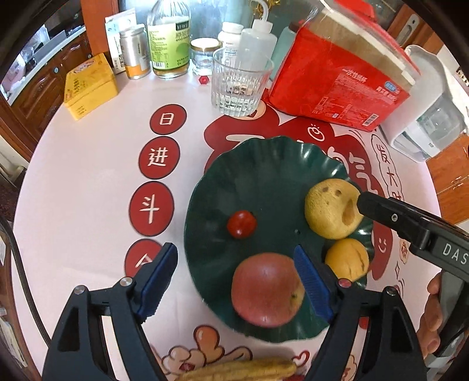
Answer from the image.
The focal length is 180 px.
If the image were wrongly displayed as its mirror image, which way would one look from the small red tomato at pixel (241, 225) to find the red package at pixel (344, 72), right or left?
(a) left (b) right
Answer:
a
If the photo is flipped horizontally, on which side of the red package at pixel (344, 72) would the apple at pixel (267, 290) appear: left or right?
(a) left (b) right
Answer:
b
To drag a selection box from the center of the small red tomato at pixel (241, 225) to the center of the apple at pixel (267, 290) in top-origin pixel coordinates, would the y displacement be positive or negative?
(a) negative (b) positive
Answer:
b
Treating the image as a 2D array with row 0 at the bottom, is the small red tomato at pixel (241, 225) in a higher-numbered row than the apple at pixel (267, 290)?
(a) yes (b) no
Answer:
a
